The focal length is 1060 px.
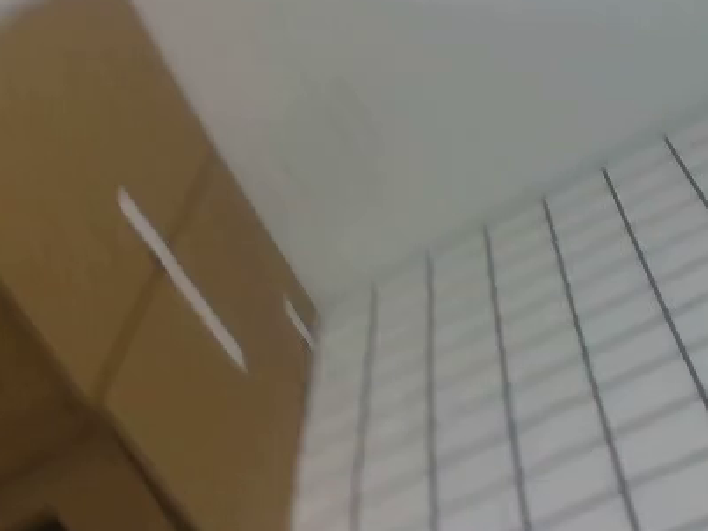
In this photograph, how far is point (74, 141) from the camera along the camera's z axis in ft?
1.91

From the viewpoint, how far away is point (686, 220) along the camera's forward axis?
0.65 meters

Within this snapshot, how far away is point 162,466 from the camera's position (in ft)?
1.65

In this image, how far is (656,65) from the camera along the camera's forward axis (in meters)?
0.76

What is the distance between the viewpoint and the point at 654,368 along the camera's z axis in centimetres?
52.9

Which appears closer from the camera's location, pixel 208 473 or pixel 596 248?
pixel 208 473

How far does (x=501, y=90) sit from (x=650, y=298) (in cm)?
24.1

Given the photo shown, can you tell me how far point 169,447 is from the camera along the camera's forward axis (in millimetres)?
517

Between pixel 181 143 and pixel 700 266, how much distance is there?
0.35 meters

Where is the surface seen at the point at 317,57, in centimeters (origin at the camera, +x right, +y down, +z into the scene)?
(-2.6, -15.0, 76.8)

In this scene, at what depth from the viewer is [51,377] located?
0.47 meters

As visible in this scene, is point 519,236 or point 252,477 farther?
point 519,236

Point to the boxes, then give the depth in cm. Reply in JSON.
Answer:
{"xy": [76, 250], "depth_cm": 53.0}

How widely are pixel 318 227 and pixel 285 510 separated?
276mm

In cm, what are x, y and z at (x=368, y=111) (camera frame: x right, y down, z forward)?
(1.0, -11.3, 78.2)

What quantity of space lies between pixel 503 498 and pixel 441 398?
0.12m

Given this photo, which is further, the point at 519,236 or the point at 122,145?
the point at 519,236

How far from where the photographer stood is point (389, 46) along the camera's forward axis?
30.00 inches
